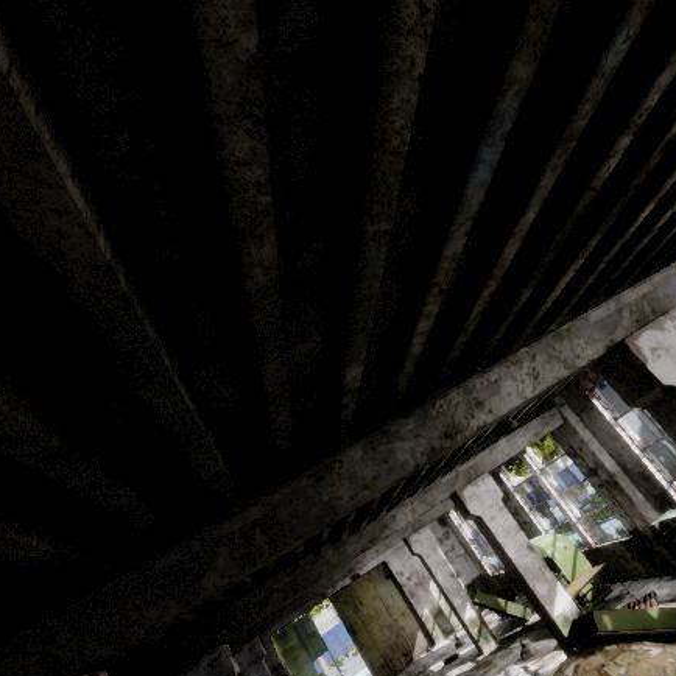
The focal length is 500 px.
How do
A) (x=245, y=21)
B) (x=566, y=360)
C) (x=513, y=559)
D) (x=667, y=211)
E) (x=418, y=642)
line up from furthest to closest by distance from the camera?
(x=418, y=642) → (x=513, y=559) → (x=566, y=360) → (x=667, y=211) → (x=245, y=21)

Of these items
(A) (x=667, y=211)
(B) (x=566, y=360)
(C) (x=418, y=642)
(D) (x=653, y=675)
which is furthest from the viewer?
(C) (x=418, y=642)

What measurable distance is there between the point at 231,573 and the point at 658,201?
14.8 feet

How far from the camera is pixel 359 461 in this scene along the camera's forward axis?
3933 mm

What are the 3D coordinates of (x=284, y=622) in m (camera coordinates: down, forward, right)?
(11.44, 18.80, -2.12)

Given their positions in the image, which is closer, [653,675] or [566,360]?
[566,360]

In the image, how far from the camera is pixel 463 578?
19.9 metres

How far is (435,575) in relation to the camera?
1430 centimetres

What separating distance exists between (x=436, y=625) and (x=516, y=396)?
18541 mm

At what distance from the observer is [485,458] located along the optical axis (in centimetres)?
1019

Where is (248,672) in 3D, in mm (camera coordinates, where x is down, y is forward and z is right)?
(9228, 12812, -2446)

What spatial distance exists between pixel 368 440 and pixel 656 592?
9756 mm

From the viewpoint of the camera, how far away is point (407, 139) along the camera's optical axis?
178 centimetres

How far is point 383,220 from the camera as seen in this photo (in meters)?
2.07

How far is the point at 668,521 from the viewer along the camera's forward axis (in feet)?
25.6

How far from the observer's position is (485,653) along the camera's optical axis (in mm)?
13217

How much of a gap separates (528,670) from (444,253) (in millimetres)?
11294

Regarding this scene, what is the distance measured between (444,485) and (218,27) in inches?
384

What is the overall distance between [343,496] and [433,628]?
18.8m

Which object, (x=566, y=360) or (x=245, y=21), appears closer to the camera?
(x=245, y=21)

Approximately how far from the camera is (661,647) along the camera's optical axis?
6.84 meters

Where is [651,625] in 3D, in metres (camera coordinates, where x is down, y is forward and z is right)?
(4.62, 7.19, 5.04)

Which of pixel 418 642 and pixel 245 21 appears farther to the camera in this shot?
pixel 418 642
